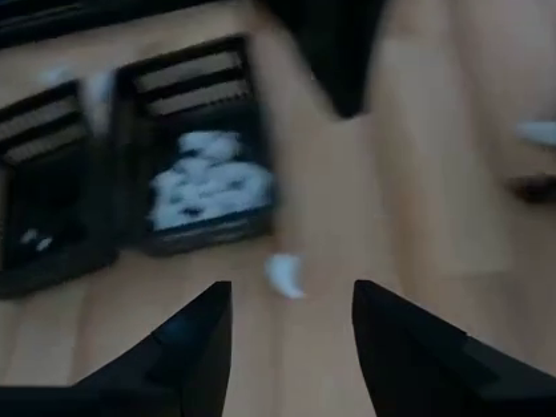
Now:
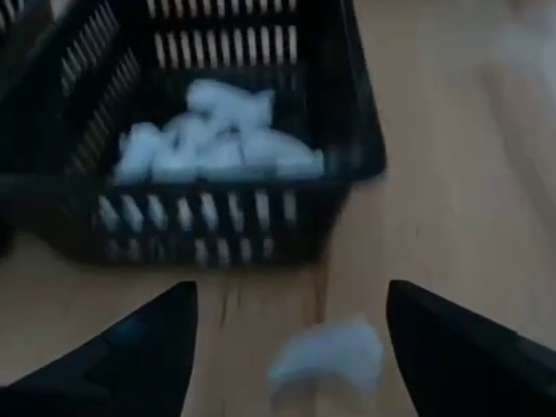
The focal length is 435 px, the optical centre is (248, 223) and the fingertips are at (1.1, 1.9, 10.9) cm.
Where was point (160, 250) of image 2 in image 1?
[193, 242]
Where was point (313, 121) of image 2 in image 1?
[258, 145]
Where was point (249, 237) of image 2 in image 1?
[235, 230]
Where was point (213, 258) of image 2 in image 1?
[220, 240]
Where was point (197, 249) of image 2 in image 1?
[212, 238]
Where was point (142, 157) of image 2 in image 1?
[170, 192]
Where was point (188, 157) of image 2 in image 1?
[194, 187]
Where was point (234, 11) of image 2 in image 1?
[197, 77]
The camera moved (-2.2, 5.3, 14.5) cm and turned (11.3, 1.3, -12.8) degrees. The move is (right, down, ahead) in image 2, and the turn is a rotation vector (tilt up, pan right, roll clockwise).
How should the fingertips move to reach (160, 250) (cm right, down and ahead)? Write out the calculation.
In image 1: (193, 242)
Lens distortion: small
Corrected for the turn = (193, 242) rotated by (-11.3, -1.3, 12.8) degrees = (169, 315)
Parallax in y = 315 - 250 = 65 px
Pixels from centre = 315 - 223 = 92 px
Depth = (focal length * move down - pixels from centre * move ahead) / parallax = (435 * 5.3 - 92 * 14.5) / 65 = (2305.5 - 1334) / 65 = 971.5 / 65 = 14.9 cm
Right of the camera = (x - centre x) * depth / focal length = (160 - 248) * 14.9 / 435 = -3.0 cm
Down from the camera = (y - centre y) * depth / focal length = (250 - 223) * 14.9 / 435 = 0.9 cm
Offset = (right, down, depth) - fingertips = (-3.0, 0.9, 14.9) - (1.1, 1.9, 10.9) = (-4.1, -1.0, 4.0) cm
Between the fingers? no
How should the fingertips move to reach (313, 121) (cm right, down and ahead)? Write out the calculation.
In image 1: (258, 145)
Lens distortion: small
Corrected for the turn = (258, 145) rotated by (-11.3, -1.3, 12.8) degrees = (255, 234)
Parallax in y = 234 - 121 = 113 px
Pixels from centre = 234 - 223 = 11 px
Depth = (focal length * move down - pixels from centre * move ahead) / parallax = (435 * 5.3 - 11 * 14.5) / 113 = (2305.5 - 159.5) / 113 = 2146 / 113 = 19.0 cm
Right of the camera = (x - centre x) * depth / focal length = (313 - 248) * 19.0 / 435 = 2.8 cm
Down from the camera = (y - centre y) * depth / focal length = (121 - 223) * 19.0 / 435 = -4.5 cm
Offset = (right, down, depth) - fingertips = (2.8, -4.5, 19.0) - (1.1, 1.9, 10.9) = (1.7, -6.4, 8.1) cm
Between the fingers? no
